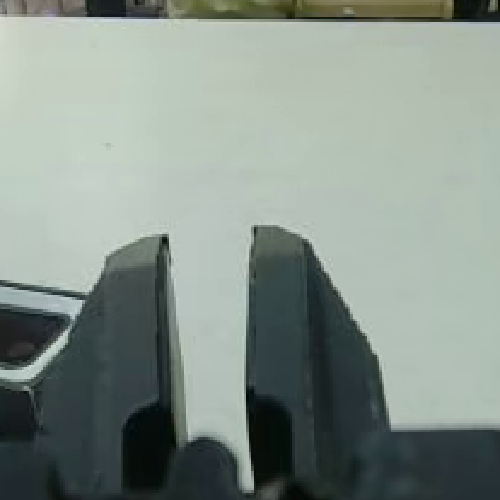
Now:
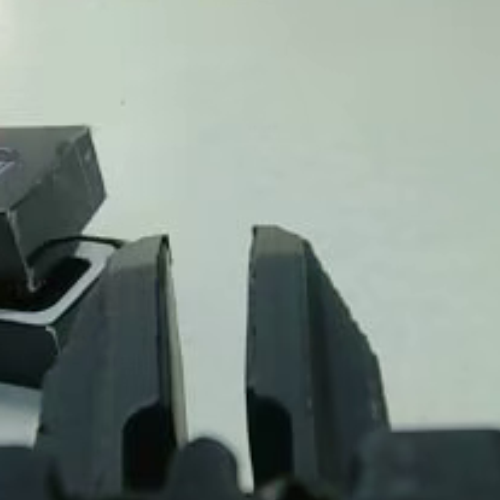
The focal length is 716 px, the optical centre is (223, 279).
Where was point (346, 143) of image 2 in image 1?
[328, 194]
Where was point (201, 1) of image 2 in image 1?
[193, 42]
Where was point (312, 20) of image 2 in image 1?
[299, 65]
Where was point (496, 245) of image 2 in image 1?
[472, 304]
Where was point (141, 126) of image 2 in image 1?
[127, 171]
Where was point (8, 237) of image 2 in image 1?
moved
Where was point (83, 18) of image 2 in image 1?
[73, 56]
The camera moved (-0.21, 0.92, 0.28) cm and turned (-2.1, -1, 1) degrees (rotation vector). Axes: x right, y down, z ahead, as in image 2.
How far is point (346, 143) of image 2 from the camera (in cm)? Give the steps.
Match in image 1: (328, 194)
Lens distortion: small
Without the rotation = (328, 194) rotated by (2.1, 1, -1) degrees = (340, 165)
Shift in y = 165 − 143 = 22 px
Pixels from centre = 165 − 279 = -114 px
Depth = (focal length × move down − pixels from centre × move ahead) / shift = (716 × 0.92 − (-114) × 0.28) / 22 = (658.72 − (-31.92)) / 22 = 690.64 / 22 = 31.4 cm
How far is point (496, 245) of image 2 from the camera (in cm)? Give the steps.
Match in image 1: (472, 304)
Lens distortion: small
Without the rotation = (472, 304) rotated by (2.1, 1, -1) degrees = (486, 273)
Shift in y = 273 − 245 = 28 px
Pixels from centre = 273 − 279 = -6 px
Depth = (focal length × move down − pixels from centre × move ahead) / shift = (716 × 0.92 − (-6) × 0.28) / 28 = (658.72 − (-1.68)) / 28 = 660.4 / 28 = 23.6 cm
